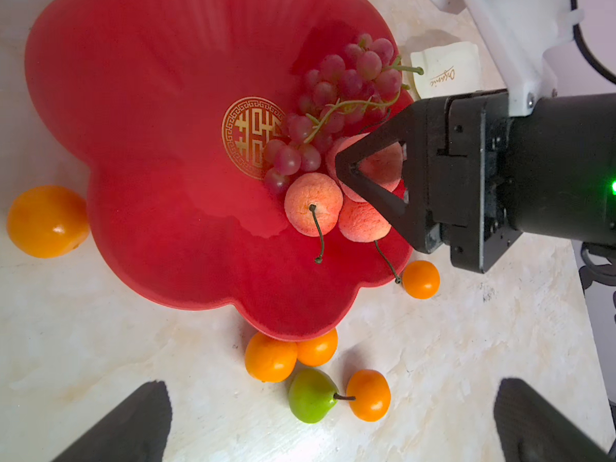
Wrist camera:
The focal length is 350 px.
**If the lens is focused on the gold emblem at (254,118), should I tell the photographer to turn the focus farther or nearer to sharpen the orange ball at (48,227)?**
Nearer

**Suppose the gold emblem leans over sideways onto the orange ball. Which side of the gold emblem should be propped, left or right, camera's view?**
Left

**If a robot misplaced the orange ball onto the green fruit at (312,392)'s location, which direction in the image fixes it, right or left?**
Left

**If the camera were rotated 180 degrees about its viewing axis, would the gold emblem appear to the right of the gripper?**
Yes

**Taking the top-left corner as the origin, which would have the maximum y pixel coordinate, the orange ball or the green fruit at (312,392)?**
The green fruit

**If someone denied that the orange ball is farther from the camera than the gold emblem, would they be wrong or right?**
Right

